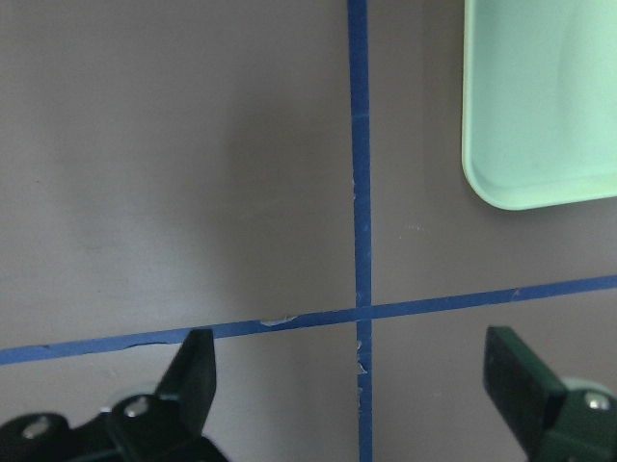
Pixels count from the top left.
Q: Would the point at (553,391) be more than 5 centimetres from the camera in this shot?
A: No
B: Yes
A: B
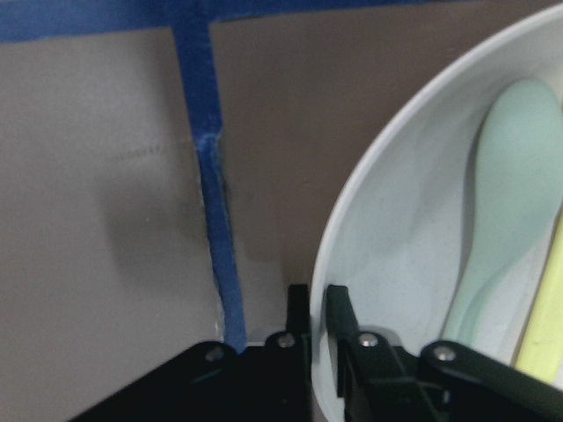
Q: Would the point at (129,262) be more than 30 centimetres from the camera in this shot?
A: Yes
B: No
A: B
